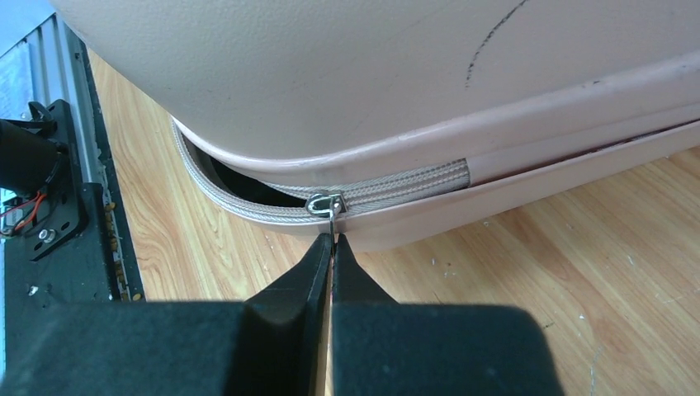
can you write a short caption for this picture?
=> a gripper reaches for the zipper pull on a partly open pale case.
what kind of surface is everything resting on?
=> it looks like a light brown surface with a wood grain pattern.
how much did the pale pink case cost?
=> can't tell from a photo
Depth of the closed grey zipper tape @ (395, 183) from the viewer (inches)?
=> 5.0 inches.
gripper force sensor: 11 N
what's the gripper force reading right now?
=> 11 N
